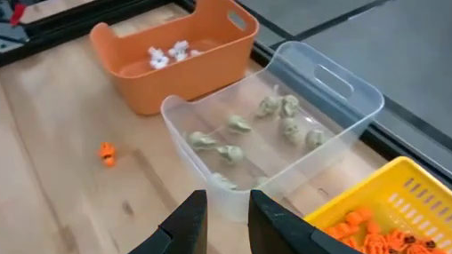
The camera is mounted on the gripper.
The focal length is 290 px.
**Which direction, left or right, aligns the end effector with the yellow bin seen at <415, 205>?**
Right.

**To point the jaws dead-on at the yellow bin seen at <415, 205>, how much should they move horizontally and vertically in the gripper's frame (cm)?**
Right 19.0 cm and down 8.2 cm.

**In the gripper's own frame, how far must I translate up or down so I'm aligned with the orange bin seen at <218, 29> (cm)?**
Up 8.7 cm.

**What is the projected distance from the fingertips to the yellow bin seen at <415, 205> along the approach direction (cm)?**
14.5 cm.

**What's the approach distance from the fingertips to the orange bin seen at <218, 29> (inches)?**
16.0 in.

